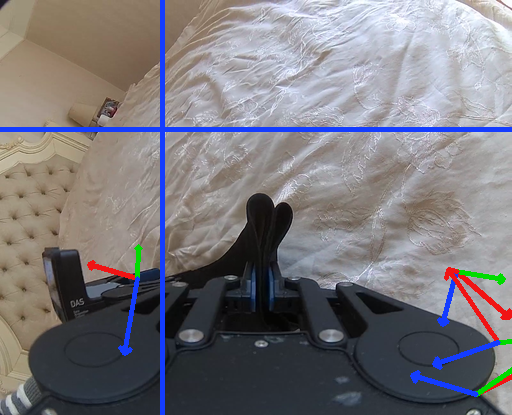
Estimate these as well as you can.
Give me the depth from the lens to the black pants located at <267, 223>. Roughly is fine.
~14 centimeters
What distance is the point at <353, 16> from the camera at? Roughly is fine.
~28 centimeters
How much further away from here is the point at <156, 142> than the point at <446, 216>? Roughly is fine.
~39 centimeters
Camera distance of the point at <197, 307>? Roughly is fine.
~7 centimeters
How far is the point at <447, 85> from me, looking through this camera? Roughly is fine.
~16 centimeters
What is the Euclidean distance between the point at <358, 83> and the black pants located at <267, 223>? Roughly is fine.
~21 centimeters
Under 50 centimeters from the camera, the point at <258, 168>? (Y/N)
Y
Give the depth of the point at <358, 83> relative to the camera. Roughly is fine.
~23 centimeters
